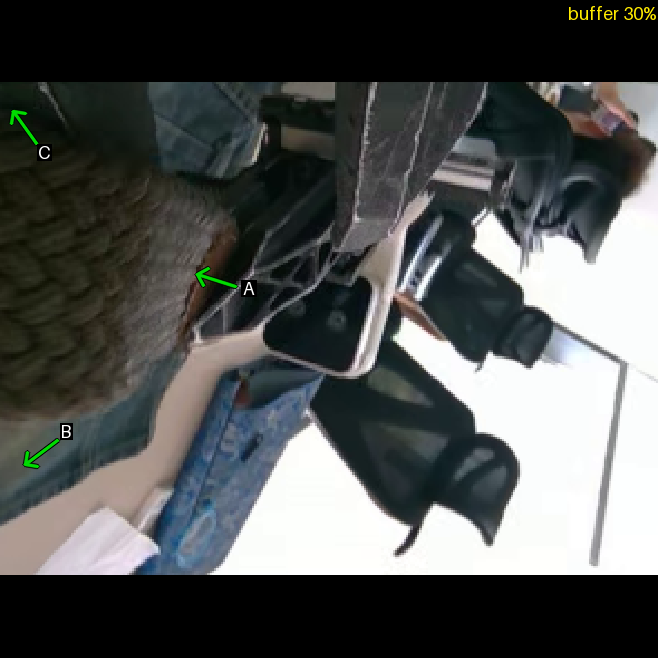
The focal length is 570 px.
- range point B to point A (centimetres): 35.2
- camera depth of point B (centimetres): 38.0
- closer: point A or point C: point C
